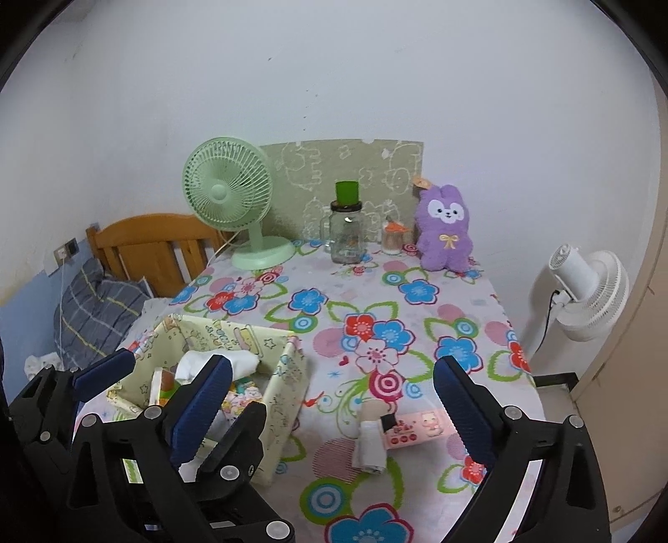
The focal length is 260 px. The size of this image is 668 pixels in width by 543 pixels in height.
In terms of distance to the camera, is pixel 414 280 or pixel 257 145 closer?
pixel 414 280

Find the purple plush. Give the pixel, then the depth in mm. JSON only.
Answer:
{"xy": [444, 227], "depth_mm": 527}

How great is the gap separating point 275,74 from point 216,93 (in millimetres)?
190

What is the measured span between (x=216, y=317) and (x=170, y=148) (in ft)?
2.038

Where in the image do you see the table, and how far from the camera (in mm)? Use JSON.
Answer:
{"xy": [417, 301], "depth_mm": 465}

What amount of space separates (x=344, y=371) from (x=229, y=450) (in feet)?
0.907

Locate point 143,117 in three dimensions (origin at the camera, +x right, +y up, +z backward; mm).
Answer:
(-662, 594, -569)

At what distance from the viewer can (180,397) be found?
7.6cm

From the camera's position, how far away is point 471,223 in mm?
619

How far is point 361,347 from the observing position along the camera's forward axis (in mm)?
380

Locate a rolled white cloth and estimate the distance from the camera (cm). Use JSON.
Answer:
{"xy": [370, 445], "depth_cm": 23.5}

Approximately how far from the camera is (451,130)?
0.502 metres

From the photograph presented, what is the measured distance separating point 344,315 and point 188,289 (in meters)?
0.380

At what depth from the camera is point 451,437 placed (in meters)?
0.240

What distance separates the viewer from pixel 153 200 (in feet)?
2.452

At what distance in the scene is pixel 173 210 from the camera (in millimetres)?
760

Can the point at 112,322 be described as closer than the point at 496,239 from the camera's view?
No

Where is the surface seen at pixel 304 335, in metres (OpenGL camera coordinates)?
(-0.043, -0.078, -0.408)

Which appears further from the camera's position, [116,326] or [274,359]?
[116,326]

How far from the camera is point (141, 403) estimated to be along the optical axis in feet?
0.760

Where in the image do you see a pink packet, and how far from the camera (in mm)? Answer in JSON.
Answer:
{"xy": [413, 430], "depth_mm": 246}
